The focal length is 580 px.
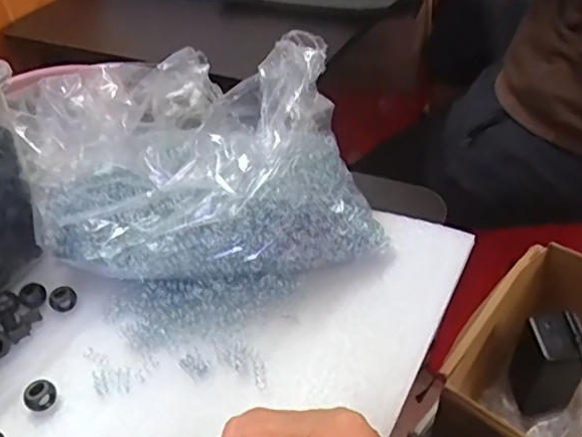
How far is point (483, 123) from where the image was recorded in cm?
75.3

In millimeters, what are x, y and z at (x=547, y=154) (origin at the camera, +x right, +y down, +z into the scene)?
(307, -77, 702)

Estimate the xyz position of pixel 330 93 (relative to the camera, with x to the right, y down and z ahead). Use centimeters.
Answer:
(8.0, -25.1, 116.9)

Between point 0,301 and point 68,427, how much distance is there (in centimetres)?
11.5

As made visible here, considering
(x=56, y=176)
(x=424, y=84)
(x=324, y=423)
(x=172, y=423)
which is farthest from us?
(x=424, y=84)

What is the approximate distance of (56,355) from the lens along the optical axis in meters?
0.369

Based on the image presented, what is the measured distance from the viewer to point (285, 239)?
37.6 cm

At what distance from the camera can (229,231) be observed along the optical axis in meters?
0.366

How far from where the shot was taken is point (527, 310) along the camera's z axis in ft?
2.139

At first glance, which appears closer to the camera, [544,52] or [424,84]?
[544,52]

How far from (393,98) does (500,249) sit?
0.321m

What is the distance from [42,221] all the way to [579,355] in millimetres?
483

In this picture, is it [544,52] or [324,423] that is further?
[544,52]

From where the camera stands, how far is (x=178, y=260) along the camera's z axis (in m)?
0.367

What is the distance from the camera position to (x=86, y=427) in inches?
12.96

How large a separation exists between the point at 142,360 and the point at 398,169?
60.2cm

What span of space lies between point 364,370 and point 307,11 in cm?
52.0

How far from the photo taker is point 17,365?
1.204ft

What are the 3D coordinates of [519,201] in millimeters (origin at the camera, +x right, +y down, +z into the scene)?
(308, -22, 791)

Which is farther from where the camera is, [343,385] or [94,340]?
[94,340]

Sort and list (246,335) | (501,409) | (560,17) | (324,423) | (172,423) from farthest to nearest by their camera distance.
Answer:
(560,17), (501,409), (246,335), (172,423), (324,423)

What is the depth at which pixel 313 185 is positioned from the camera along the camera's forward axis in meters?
0.380

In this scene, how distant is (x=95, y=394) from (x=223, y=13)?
0.603 metres
